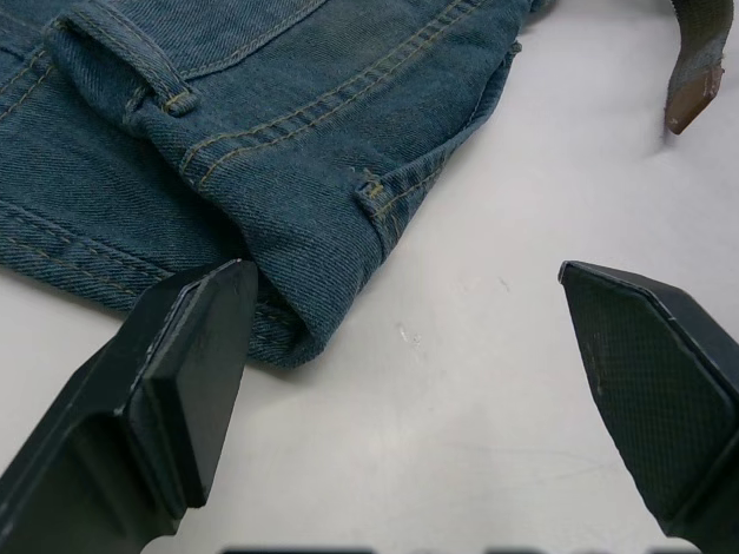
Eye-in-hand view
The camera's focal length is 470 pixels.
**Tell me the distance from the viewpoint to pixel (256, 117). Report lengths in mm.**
The z-distance from the camera to pixel (256, 117) is 140 mm.

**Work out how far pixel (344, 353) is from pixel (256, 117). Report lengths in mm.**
Going straight from pixel (344, 353) to pixel (256, 117) covers 76 mm.

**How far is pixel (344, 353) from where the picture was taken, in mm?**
In this image, the depth of pixel (344, 353) is roughly 139 mm.

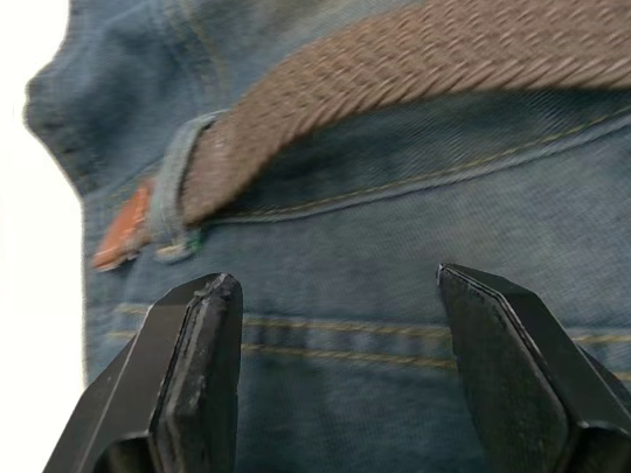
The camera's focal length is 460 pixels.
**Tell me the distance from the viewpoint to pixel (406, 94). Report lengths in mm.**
The z-distance from the camera to pixel (406, 94) is 93 mm.

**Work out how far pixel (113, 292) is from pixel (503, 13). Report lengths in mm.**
Going straight from pixel (113, 292) to pixel (503, 13) covers 141 mm.

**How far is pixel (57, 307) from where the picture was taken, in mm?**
In this image, the depth of pixel (57, 307) is roughly 177 mm.

